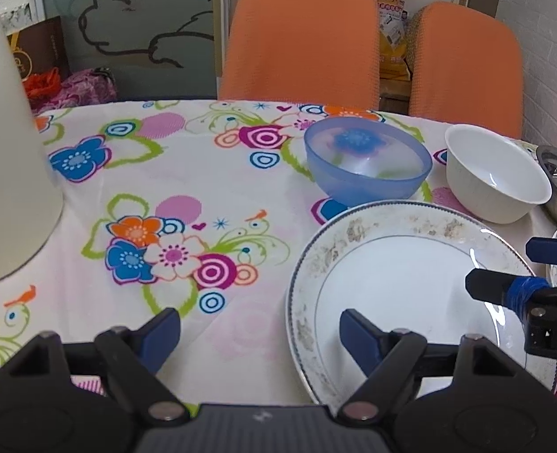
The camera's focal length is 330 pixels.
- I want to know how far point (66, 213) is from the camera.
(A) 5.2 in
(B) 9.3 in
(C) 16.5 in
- B
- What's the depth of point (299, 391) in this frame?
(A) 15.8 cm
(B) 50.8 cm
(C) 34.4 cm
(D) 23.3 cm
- A
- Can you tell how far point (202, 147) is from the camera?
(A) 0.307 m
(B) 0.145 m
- A
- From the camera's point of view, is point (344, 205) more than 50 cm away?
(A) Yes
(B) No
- B
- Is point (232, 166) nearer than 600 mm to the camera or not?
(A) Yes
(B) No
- A
